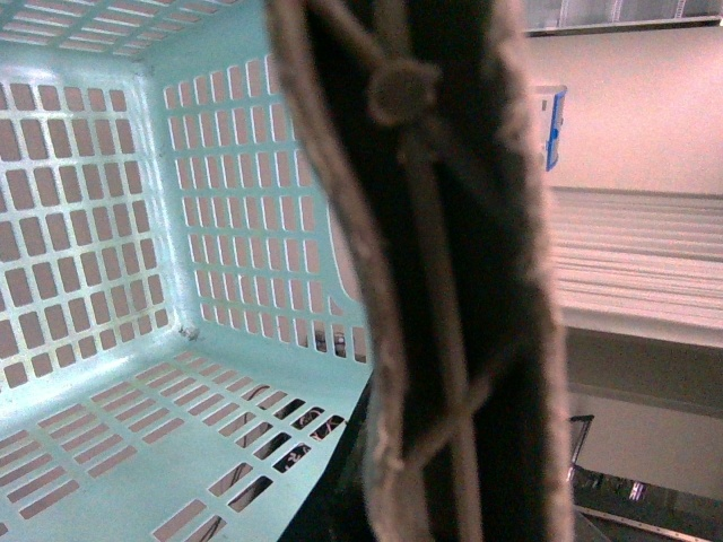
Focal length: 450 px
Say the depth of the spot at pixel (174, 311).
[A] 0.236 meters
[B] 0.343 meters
[B]
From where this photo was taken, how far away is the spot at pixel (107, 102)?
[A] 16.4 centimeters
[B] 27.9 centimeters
[B]
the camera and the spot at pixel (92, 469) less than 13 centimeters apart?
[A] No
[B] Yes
[A]
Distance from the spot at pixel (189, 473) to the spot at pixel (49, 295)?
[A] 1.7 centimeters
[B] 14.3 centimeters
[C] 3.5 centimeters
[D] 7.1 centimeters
[B]
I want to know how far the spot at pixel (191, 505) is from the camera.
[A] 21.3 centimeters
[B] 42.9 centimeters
[A]
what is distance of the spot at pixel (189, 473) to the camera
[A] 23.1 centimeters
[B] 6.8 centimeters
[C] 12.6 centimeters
[A]
